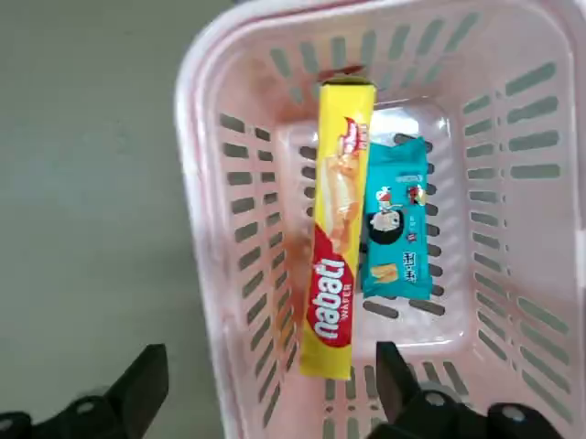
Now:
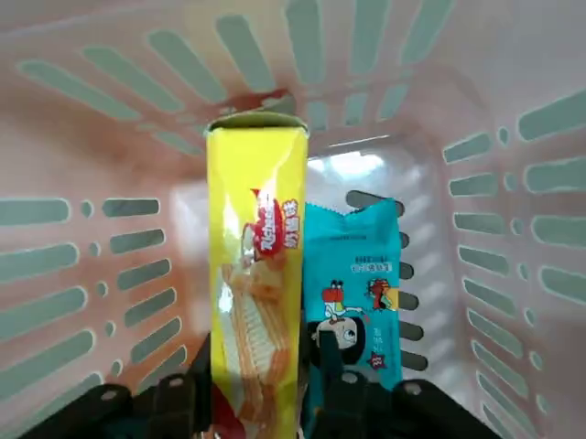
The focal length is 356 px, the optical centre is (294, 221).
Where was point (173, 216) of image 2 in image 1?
[276, 145]
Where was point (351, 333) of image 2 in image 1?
[395, 220]
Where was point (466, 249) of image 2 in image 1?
[472, 170]
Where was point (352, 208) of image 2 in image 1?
[397, 144]
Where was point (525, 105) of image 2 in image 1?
[508, 77]
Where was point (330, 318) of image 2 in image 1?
[381, 211]
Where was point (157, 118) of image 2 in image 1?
[300, 76]
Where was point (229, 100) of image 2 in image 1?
[345, 68]
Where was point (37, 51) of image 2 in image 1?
[285, 42]
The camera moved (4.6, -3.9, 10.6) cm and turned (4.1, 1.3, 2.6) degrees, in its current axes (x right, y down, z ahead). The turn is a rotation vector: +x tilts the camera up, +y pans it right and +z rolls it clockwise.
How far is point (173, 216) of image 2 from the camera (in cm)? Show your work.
Same point in image 1: (276, 145)
Lens distortion: small
With the camera's turn undone = (276, 145) rotated by (-4.1, -1.3, -2.6) degrees = (265, 172)
Parallax in x = 265 - 173 = 92 px
Pixels from centre = 265 - 294 = -29 px
Depth = (focal length · move right - pixels from centre · move ahead) / parallax = (356 · 4.6 - (-29) · 10.6) / 92 = (1637.6 - (-307.4)) / 92 = 1945 / 92 = 21.1 cm
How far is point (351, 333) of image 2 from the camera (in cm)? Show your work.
Same point in image 1: (395, 220)
Lens distortion: small
With the camera's turn undone = (395, 220) rotated by (-4.1, -1.3, -2.6) degrees = (387, 241)
Parallax in y = 241 - 333 = -92 px
Pixels from centre = 241 - 221 = 20 px
Depth = (focal length · move down - pixels from centre · move ahead) / parallax = (356 · (-3.9) - 20 · 10.6) / (-92) = (-1388.4 - 212) / (-92) = -1600.4 / (-92) = 17.4 cm
